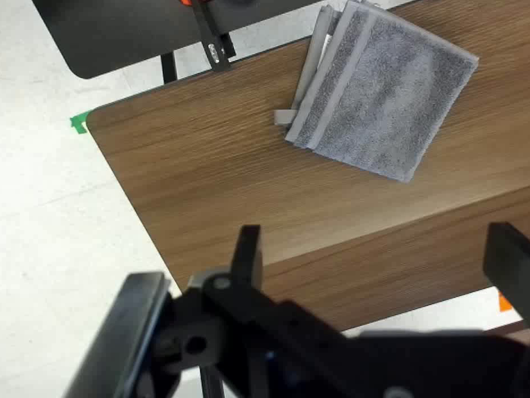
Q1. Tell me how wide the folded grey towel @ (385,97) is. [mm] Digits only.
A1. 168

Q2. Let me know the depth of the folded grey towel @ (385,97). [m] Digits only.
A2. 0.491

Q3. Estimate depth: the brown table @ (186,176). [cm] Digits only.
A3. 53.3

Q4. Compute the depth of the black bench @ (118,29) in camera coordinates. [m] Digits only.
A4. 0.458

